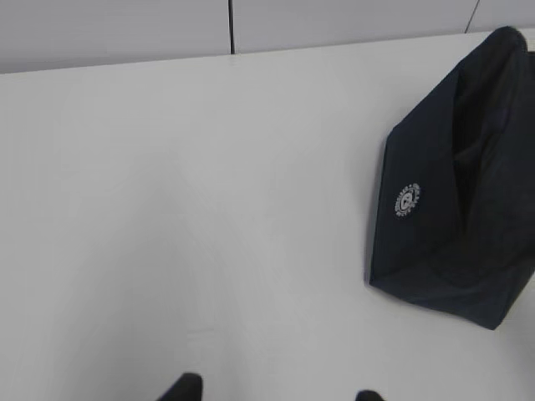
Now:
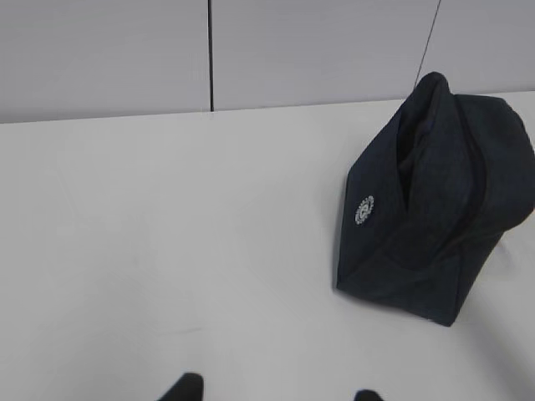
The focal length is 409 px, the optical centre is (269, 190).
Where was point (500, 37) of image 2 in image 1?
out of view
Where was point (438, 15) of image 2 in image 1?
out of view
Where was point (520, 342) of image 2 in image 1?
out of view
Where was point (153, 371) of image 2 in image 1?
out of view
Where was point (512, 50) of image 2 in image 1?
out of view
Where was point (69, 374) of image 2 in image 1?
out of view
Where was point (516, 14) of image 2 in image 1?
out of view
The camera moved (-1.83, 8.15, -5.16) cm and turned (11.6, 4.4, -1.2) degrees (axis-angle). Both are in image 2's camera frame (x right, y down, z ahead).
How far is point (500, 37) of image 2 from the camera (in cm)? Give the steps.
In image 1: out of view, so can't triangulate
Depth by eye ≈ 55.8 cm
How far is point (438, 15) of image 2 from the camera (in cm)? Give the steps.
In image 1: out of view, so can't triangulate
Depth by eye ≈ 51.7 cm
